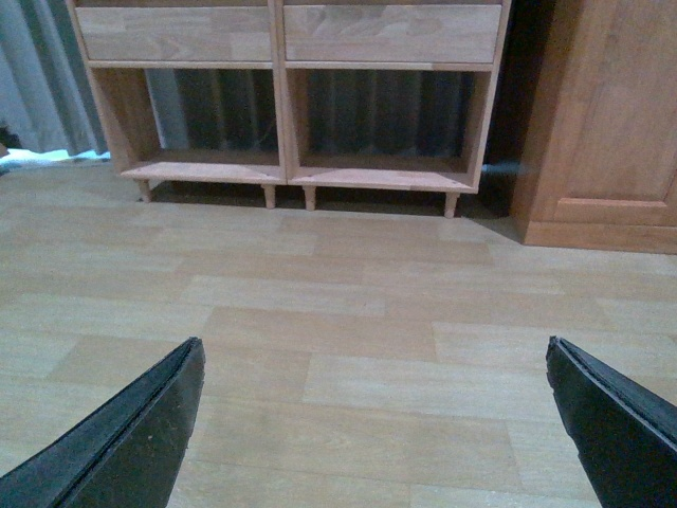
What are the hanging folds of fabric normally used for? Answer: covering a window
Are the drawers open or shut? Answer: shut
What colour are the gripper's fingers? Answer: black
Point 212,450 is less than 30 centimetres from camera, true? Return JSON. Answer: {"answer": false}
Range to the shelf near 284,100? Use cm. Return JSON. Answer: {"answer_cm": 120.4}
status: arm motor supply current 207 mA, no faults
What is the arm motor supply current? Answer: The arm motor supply current is 207 mA.
